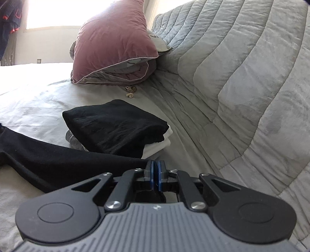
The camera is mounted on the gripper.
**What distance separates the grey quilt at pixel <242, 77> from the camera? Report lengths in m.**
0.299 meters

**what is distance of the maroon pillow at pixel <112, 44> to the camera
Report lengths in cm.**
47.2 centimeters

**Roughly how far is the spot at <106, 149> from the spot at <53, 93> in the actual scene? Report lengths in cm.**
52.8 centimeters

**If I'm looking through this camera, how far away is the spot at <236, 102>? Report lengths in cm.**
30.2 centimeters

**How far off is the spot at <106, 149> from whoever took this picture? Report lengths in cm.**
19.8 centimeters

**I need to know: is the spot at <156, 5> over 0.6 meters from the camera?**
yes

